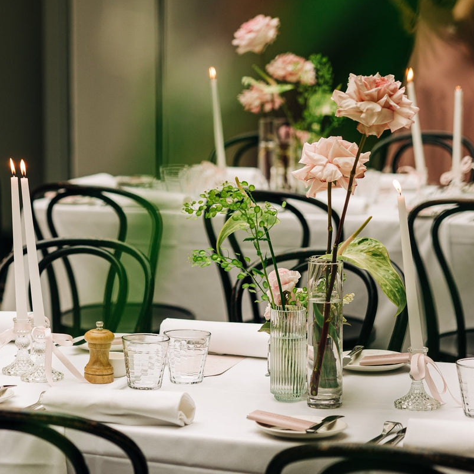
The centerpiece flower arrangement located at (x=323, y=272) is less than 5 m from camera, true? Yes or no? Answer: Yes.
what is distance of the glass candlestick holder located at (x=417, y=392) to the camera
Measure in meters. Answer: Around 2.36 m.
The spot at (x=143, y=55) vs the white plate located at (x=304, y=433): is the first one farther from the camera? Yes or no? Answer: No.
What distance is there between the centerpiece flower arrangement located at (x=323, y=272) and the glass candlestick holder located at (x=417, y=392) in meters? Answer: Around 0.28 m.
